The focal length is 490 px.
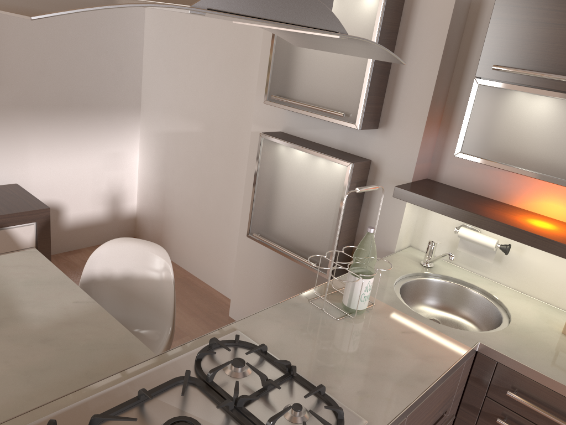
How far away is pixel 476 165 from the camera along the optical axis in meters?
2.15

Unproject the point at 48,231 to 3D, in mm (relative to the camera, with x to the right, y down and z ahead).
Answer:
(-1456, 119, 3049)

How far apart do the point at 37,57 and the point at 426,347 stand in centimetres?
296

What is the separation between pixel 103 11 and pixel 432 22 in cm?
238

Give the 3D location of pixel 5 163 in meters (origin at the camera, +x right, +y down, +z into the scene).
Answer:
(-1.84, -0.32, 3.24)

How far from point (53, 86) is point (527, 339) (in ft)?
10.4

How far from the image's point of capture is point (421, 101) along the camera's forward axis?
2.12 meters

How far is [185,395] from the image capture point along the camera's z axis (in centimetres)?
123

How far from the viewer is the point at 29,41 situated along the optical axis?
10.2 ft

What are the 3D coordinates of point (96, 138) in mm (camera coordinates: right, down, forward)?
(-1390, -554, 3652)

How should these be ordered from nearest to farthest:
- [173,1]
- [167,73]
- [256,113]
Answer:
[173,1]
[256,113]
[167,73]

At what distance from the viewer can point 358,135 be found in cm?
236

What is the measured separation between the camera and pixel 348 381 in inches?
54.7

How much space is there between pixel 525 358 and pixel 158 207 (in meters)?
2.94

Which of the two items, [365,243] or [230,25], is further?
[230,25]

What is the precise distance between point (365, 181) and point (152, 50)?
6.98 ft

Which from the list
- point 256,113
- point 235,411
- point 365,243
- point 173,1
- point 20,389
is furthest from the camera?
point 256,113

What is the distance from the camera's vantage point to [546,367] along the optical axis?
160cm

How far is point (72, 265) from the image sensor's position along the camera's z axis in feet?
11.8

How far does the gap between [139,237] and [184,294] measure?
970 mm

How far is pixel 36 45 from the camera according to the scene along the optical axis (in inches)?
124

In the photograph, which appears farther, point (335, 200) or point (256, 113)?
point (256, 113)
